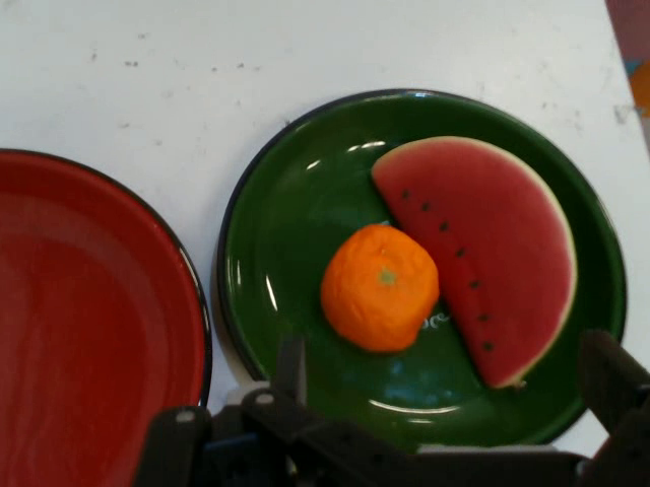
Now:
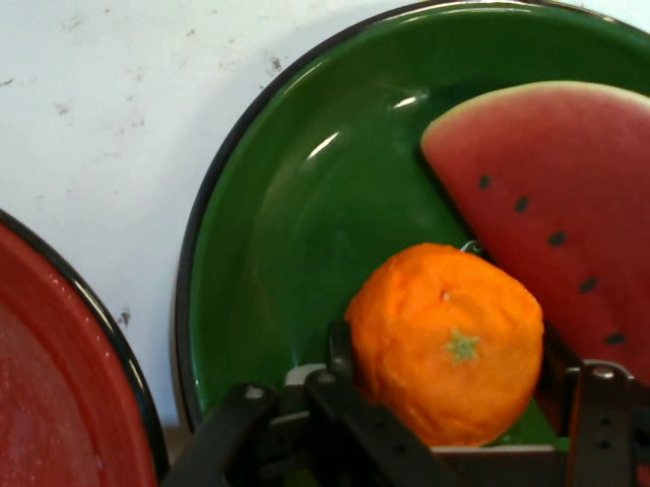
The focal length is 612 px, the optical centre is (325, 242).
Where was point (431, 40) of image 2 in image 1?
[378, 112]
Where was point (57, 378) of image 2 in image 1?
[148, 287]
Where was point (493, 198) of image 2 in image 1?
[410, 204]
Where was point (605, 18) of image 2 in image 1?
[483, 105]
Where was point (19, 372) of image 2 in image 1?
[125, 285]
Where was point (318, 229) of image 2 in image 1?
[305, 219]
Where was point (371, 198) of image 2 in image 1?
[339, 203]
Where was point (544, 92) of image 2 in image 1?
[438, 143]
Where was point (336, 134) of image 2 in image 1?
[320, 164]
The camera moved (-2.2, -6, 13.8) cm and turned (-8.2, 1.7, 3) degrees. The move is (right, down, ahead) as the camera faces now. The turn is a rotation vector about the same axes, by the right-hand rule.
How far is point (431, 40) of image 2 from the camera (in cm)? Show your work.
In image 1: (378, 112)
Lens distortion: small
With the camera's turn undone = (378, 112) rotated by (8.2, -1.7, -3) degrees = (352, 15)
Disparity in x = 352 - 431 = -79 px
Pixels from centre = 352 - 325 = 27 px
Depth = (focal length * move right - pixels from centre * move ahead) / disparity = (612 * (-2.2) - 27 * 13.8) / (-79) = (-1346.4 - 372.6) / (-79) = -1719 / (-79) = 21.8 cm
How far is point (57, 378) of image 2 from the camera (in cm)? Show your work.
In image 1: (148, 287)
Lens distortion: small
With the camera's turn undone = (148, 287) rotated by (8.2, -1.7, -3) degrees = (129, 209)
Disparity in y = 209 - 378 = -169 px
Pixels from centre = 209 - 242 = -33 px
Depth = (focal length * move down - pixels from centre * move ahead) / disparity = (612 * (-6) - (-33) * 13.8) / (-169) = (-3672 - (-455.4)) / (-169) = -3216.6 / (-169) = 19.0 cm
